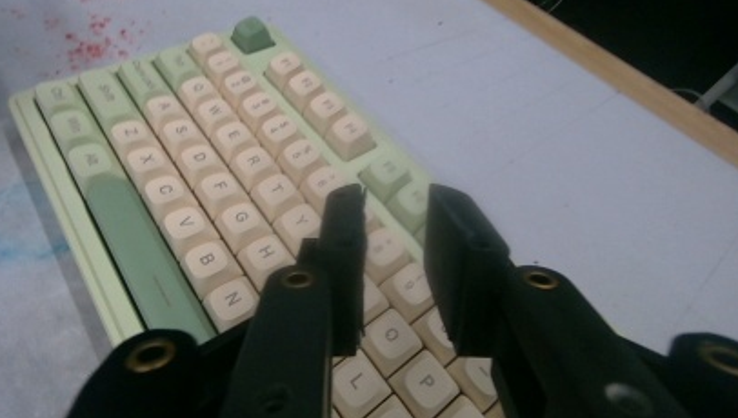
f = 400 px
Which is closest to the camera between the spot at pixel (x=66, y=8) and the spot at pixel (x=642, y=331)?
The spot at pixel (x=642, y=331).
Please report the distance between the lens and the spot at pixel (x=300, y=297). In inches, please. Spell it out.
Three inches.
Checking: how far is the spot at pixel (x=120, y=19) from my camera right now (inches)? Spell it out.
Ten inches.
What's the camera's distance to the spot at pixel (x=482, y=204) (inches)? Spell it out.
Nine inches.
